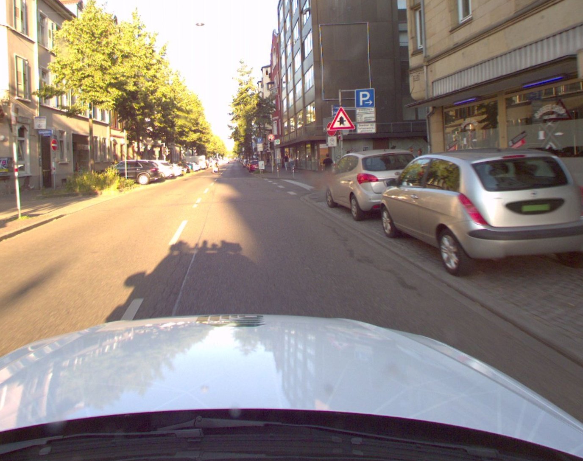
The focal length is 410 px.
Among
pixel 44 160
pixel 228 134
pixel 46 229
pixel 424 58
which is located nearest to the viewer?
pixel 46 229

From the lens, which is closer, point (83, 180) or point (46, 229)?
point (46, 229)

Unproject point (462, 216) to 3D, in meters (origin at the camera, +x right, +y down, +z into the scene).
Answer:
(1.99, -0.21, 5.37)

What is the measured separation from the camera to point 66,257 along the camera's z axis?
640cm

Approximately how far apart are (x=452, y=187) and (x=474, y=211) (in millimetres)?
364

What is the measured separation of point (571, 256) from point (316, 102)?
30.3 meters

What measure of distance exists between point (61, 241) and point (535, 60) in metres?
11.0

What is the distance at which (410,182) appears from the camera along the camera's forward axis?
285 inches

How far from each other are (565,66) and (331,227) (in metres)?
5.43

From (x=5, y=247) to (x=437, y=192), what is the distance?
7.52 meters

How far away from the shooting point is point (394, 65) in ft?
113

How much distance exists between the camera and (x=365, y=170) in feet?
31.7

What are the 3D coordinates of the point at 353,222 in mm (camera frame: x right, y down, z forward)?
(1360, -231, 9904)

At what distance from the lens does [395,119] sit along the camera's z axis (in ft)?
116

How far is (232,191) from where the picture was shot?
1935cm

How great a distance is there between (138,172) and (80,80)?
8901 mm

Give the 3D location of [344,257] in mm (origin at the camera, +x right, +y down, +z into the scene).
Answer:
(759, 366, 6699)

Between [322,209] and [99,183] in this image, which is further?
[99,183]

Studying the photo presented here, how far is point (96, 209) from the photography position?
12946 mm

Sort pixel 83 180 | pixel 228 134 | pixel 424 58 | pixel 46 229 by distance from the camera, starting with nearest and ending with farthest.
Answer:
1. pixel 46 229
2. pixel 424 58
3. pixel 83 180
4. pixel 228 134

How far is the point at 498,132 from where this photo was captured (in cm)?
1184

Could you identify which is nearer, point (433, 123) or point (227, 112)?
point (433, 123)

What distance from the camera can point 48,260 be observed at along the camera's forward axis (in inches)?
246
